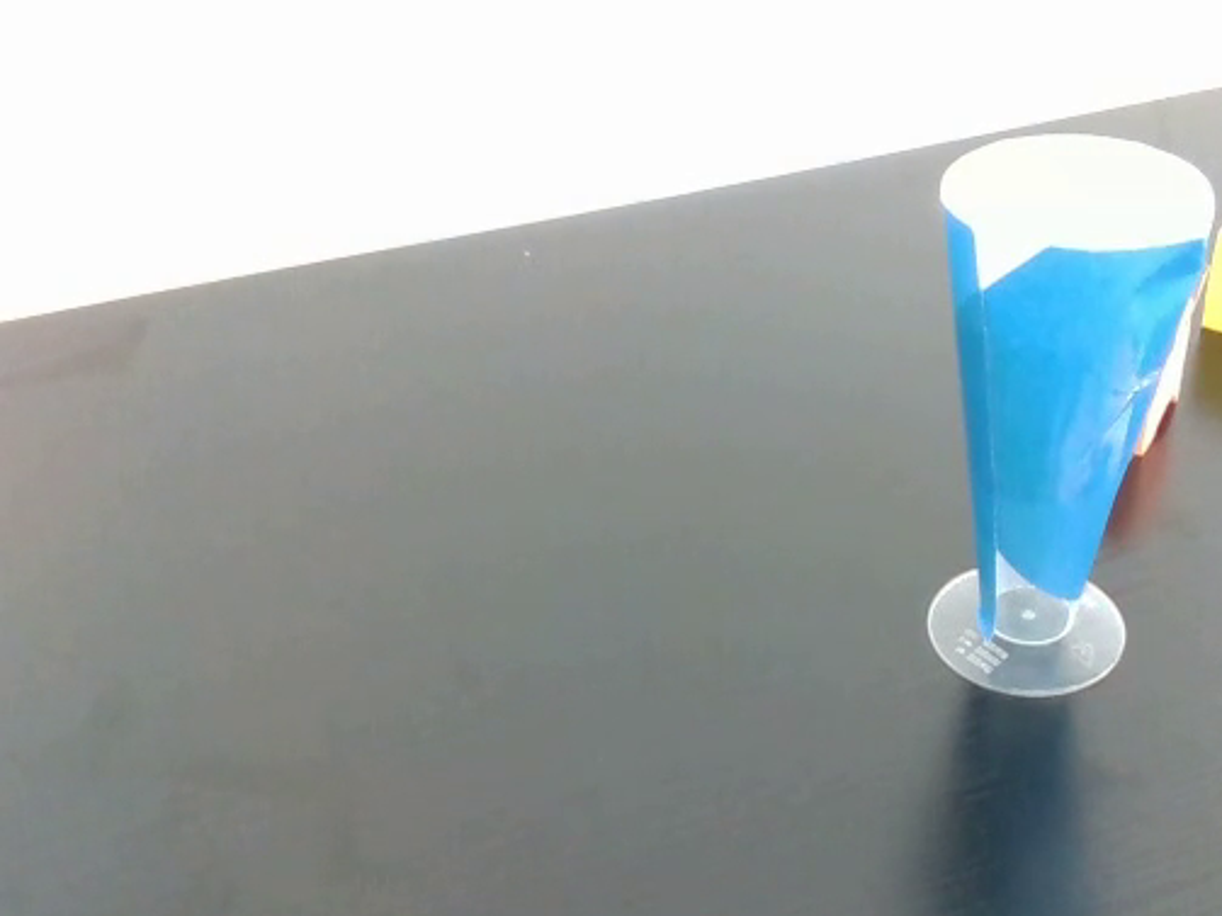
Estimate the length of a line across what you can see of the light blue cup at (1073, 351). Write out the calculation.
Real span ~ 13.7 cm
Edge pixels: (1066, 692), (1078, 136)
Apparent span = sqrt((1078 - 1066)**2 + (692 - 136)**2) = 556 px
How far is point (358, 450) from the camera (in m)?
0.475
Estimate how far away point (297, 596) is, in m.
0.416
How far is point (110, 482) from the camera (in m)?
0.462
